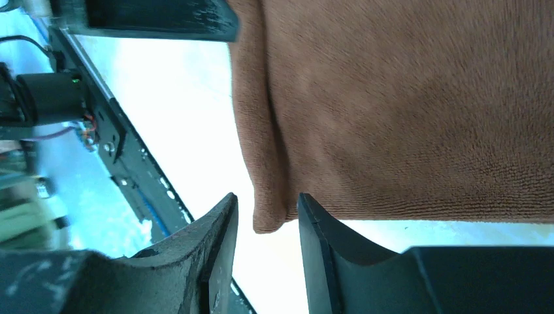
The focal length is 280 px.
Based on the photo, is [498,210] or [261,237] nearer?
[498,210]

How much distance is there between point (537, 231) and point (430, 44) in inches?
3.72

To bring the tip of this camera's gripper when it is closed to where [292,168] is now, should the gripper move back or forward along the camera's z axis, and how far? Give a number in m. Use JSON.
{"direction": "forward", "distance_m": 0.030}

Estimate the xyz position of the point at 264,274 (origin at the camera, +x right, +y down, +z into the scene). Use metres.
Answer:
(-0.012, 0.107, 0.262)

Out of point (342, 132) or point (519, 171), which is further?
point (342, 132)

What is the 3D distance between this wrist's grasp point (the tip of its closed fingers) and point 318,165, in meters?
0.037

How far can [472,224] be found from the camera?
0.138 metres

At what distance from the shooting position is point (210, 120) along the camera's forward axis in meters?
0.241

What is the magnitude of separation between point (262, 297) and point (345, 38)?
24.4cm

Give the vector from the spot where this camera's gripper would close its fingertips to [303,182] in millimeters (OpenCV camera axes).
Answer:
(20, -6, 28)

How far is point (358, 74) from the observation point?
13.8 centimetres

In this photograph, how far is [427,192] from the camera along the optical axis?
0.132m

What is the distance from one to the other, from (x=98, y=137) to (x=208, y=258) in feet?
1.251

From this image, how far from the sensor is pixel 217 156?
25.0 centimetres

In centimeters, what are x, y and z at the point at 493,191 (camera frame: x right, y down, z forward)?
(9.0, 1.4, 11.6)

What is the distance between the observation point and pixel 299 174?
0.581 feet

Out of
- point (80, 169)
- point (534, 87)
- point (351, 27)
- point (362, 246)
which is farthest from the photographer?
point (80, 169)

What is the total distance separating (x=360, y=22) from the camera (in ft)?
0.427

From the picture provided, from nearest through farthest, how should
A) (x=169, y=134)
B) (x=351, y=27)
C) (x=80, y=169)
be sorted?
(x=351, y=27) → (x=169, y=134) → (x=80, y=169)

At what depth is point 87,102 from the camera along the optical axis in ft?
1.206

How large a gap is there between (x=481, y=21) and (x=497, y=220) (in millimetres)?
80

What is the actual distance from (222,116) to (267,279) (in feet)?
0.501

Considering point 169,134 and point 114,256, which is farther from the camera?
point 114,256

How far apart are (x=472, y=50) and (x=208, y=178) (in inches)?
8.76

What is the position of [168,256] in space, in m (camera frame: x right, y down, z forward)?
(-0.026, 0.024, 0.069)

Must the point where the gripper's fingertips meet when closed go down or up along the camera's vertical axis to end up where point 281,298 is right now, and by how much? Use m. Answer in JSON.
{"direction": "down", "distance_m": 0.106}

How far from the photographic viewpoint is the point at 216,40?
6.39 inches
